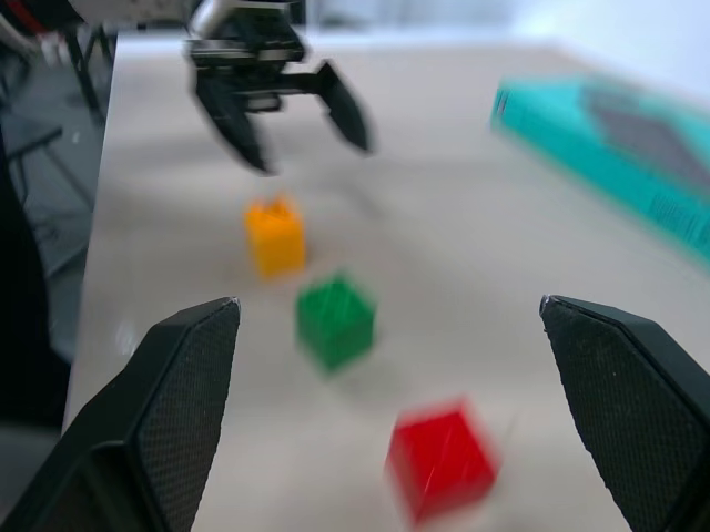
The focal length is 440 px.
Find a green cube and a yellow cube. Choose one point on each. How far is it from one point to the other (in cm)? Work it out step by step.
Green cube: pixel (334, 315), depth ≈ 20.4 cm
Yellow cube: pixel (274, 224), depth ≈ 25.9 cm
Gap in the image plane ≈ 6.0 cm
Depth gap = 25.9 - 20.4 = 5.5 cm
Straight-line distance = sqrt(gap in the image plane^2 + depth gap^2) = sqrt(6.0^2 + 5.5^2) = 8.1 cm
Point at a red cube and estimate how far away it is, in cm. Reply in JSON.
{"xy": [442, 462], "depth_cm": 14.9}
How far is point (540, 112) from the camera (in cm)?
43.7
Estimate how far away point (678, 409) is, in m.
0.061
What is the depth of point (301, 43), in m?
0.284
